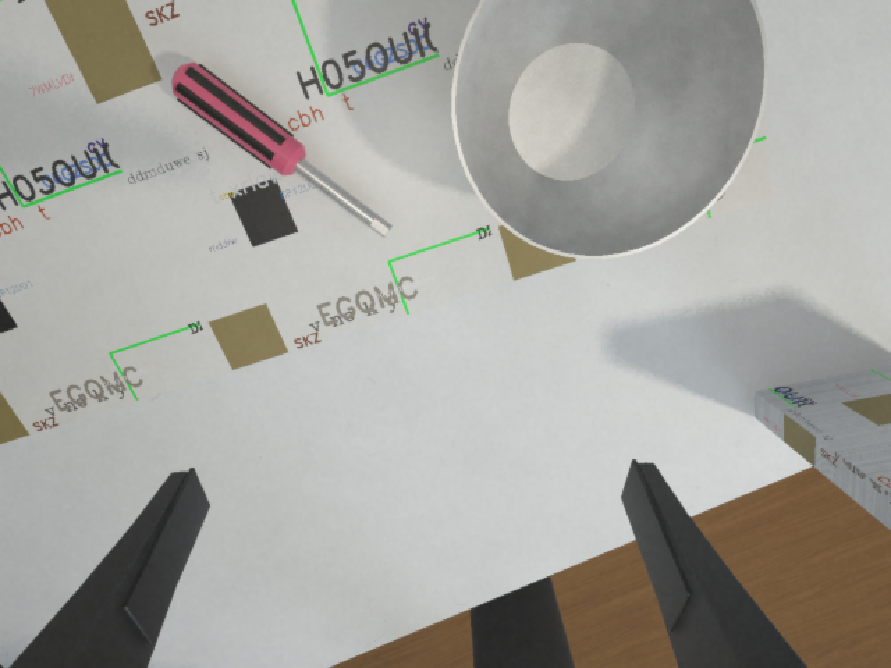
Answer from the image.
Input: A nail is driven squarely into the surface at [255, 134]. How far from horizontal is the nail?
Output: 83 deg
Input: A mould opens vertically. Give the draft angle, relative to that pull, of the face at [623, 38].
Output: 44 deg
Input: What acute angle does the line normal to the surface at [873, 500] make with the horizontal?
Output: 0 deg
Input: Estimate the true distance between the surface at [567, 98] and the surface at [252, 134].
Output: 15.9 centimeters
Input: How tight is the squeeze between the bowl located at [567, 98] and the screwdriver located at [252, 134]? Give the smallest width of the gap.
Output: 5.9 centimeters
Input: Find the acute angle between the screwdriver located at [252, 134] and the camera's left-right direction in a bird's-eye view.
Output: 38 deg
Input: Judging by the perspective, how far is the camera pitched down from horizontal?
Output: 71 deg
